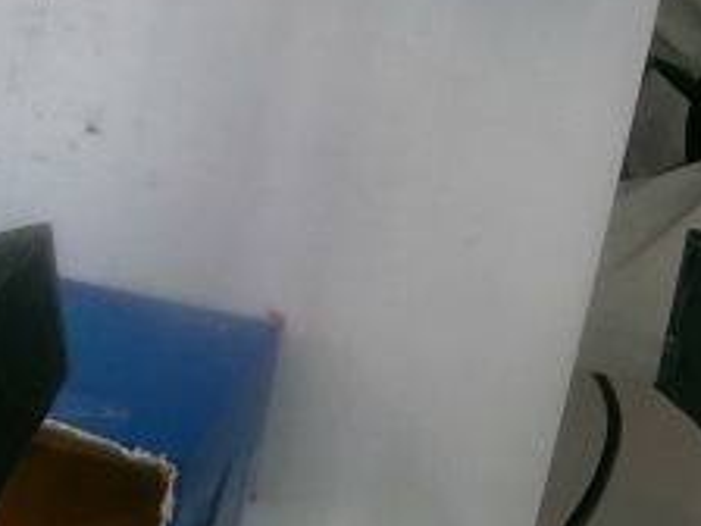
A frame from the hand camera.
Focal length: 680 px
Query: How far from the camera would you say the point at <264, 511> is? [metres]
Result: ~0.359 metres.
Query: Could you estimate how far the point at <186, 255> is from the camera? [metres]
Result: ~0.341 metres.
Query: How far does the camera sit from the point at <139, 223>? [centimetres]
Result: ~34.0 centimetres.
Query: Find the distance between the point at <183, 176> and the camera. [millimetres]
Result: ~335 millimetres.
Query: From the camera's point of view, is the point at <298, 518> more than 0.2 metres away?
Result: Yep.
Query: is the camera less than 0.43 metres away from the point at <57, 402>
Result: Yep.
